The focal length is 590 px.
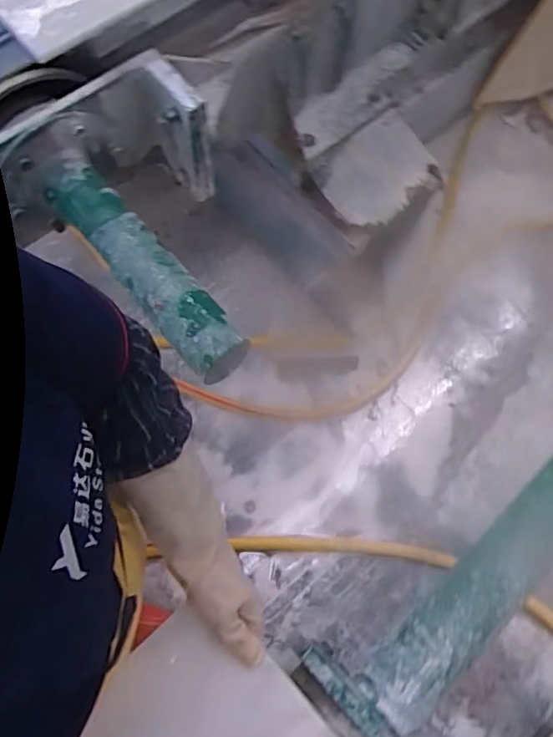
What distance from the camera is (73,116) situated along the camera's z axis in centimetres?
83.2

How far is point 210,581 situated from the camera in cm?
54.4

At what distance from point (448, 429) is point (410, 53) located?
85.1cm

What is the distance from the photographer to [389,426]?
4.644 ft

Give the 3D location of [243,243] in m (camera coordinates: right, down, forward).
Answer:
(-0.084, -0.319, 1.509)

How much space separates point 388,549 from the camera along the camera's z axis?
1289 mm

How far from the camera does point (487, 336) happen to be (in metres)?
1.527

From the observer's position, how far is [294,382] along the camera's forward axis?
146.2 cm

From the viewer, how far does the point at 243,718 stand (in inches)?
21.91

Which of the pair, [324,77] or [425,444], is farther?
[425,444]

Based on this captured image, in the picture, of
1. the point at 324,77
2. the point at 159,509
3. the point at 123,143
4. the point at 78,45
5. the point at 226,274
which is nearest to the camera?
the point at 159,509

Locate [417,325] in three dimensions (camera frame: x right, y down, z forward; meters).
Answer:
(0.370, -0.113, 1.554)

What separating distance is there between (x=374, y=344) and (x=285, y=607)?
2.191ft

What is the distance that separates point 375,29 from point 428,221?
562 millimetres

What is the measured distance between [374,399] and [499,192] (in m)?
0.762

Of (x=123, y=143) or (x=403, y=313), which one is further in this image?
(x=403, y=313)

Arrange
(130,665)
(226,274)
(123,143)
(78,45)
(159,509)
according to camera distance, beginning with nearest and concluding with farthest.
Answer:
(159,509) < (130,665) < (78,45) < (123,143) < (226,274)

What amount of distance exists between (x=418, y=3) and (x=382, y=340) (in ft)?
2.465

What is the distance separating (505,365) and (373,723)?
107.2 centimetres

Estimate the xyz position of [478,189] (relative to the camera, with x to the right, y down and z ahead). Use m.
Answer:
(0.586, -0.520, 1.715)

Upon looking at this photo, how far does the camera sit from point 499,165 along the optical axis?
1733 mm

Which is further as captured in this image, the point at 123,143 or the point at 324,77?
the point at 324,77

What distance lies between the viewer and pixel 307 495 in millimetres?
1361
